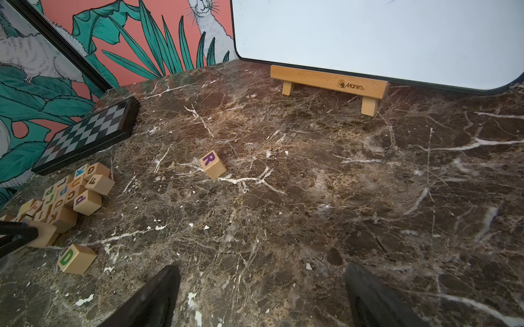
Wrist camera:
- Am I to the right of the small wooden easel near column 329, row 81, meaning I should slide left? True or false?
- False
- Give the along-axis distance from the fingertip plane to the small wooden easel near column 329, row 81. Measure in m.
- About 0.246m.
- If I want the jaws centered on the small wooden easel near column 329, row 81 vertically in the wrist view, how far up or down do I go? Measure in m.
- A correction of 0.073m up.
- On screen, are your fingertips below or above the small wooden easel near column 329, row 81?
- In the photo, the fingertips are below the small wooden easel near column 329, row 81.
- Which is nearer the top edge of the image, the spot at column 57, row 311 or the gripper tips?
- The gripper tips are closer to the top edge than the spot at column 57, row 311.
